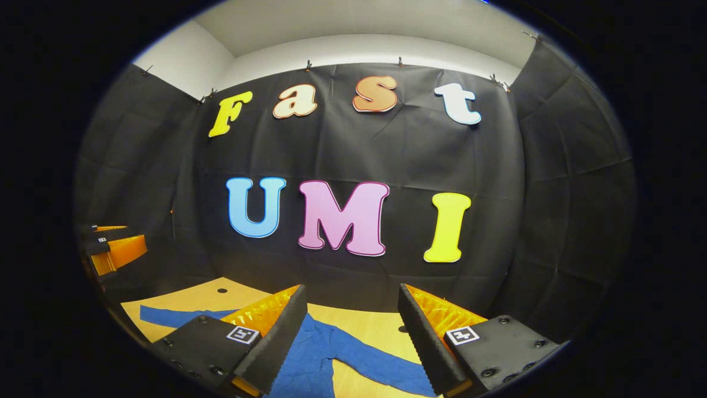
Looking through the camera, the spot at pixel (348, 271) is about 69.0 cm away.
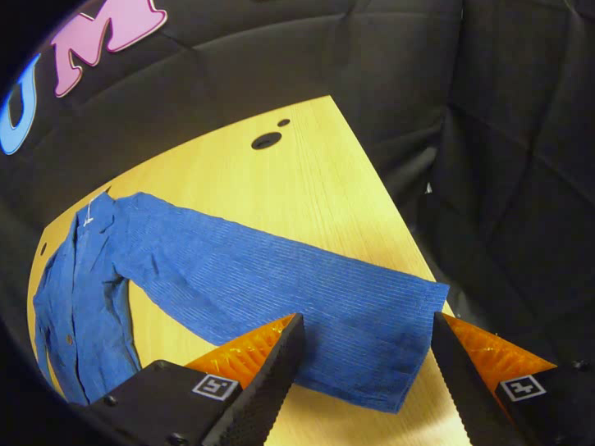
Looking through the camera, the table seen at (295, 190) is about 30.7 cm away.
